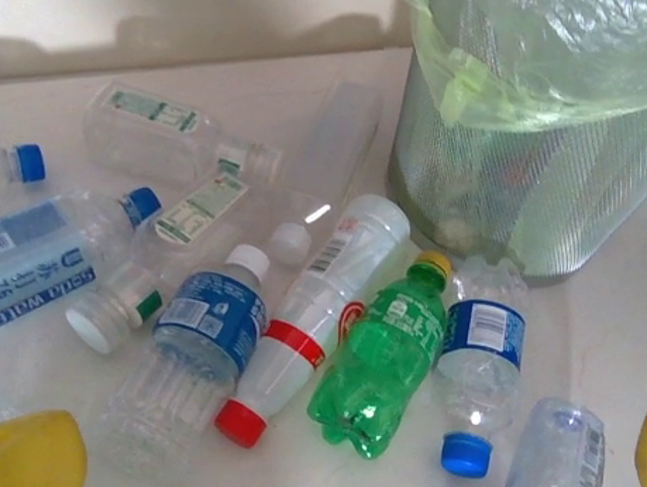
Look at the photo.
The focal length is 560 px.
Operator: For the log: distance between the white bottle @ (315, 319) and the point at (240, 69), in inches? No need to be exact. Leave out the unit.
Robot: 14
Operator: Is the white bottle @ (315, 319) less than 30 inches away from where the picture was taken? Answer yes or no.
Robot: Yes
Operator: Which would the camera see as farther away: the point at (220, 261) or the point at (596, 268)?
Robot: point at (596, 268)
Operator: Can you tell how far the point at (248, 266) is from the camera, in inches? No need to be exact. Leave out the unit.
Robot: 16
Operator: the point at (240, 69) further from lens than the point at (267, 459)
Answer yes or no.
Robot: Yes
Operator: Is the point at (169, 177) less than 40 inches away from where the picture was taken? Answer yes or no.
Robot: Yes
